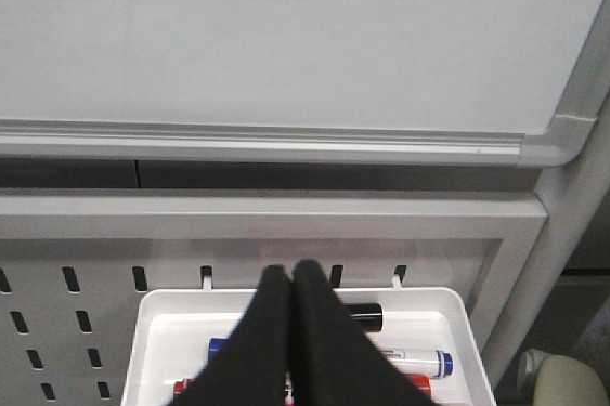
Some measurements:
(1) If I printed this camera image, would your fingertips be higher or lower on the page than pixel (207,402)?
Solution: Higher
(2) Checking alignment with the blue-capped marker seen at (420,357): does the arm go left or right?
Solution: Right
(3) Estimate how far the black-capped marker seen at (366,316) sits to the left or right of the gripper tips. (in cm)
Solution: Right: 4.6 cm
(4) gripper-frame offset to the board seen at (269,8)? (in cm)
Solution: Left: 1.0 cm; up: 5.2 cm; forward: 12.9 cm
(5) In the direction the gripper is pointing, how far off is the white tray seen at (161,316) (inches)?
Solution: 6.8 in
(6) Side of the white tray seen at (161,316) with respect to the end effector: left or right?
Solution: Left
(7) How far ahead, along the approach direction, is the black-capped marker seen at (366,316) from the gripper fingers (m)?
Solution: 0.176 m
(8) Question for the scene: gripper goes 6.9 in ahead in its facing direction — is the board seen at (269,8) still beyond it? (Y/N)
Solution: N
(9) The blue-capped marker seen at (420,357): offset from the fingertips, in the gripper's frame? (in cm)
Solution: Right: 7.4 cm; down: 14.6 cm; forward: 14.9 cm
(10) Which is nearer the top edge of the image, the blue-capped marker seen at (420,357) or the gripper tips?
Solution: The gripper tips
